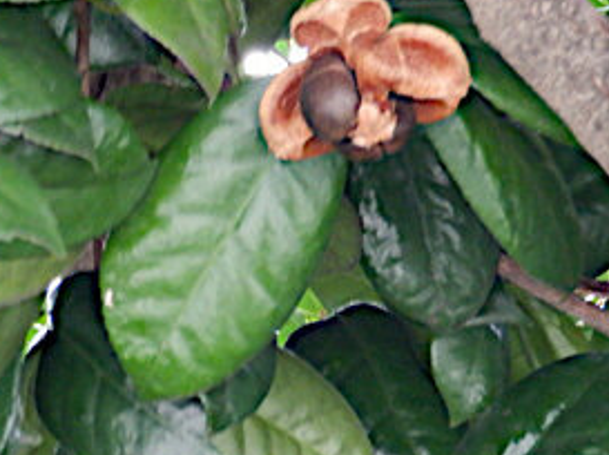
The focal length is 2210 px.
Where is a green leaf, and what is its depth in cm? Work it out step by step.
Pixel: (215, 250)
Edge pixels: (141, 393), (262, 85)
Span in pixels = √((262 - 141)² + (393 - 85)²) = 331 px
Physical span ≈ 7.7 cm
Distance from the camera = focal length · physical span / span in pixels = 2210 · 7.7 / 331 = 51.4 cm
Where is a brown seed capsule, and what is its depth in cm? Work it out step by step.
Pixel: (329, 99)
Edge pixels: (329, 54), (331, 141)
Span in pixels = √((331 - 329)² + (141 - 54)²) = 87 px
Physical span ≈ 2.0 cm
Distance from the camera = focal length · physical span / span in pixels = 2210 · 2.0 / 87 = 50.8 cm
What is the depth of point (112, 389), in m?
0.58
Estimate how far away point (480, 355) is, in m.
0.60
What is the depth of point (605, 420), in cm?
56.8
